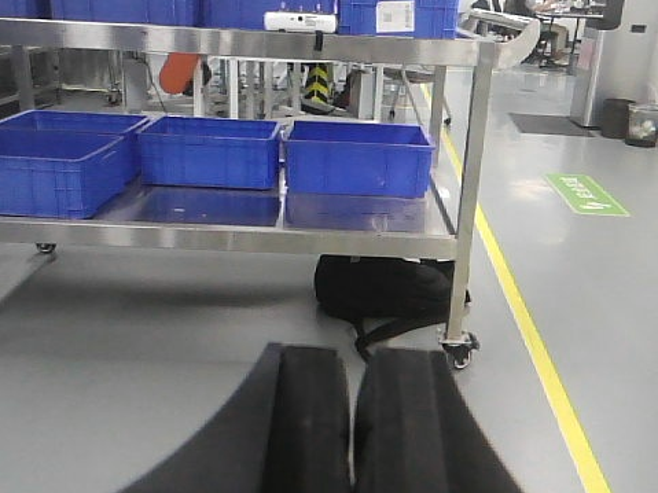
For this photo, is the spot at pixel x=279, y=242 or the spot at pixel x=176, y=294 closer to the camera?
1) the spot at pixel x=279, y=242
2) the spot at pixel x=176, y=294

1) the spot at pixel x=279, y=242

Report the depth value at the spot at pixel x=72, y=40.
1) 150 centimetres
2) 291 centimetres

1) 150 centimetres

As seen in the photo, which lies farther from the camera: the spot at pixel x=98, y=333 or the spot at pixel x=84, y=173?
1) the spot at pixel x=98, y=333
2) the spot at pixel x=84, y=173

1) the spot at pixel x=98, y=333

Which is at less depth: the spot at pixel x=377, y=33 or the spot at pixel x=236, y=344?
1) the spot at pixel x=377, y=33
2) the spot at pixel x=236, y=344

1) the spot at pixel x=377, y=33

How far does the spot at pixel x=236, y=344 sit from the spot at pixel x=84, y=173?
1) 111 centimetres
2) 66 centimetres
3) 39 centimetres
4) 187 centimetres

2) 66 centimetres

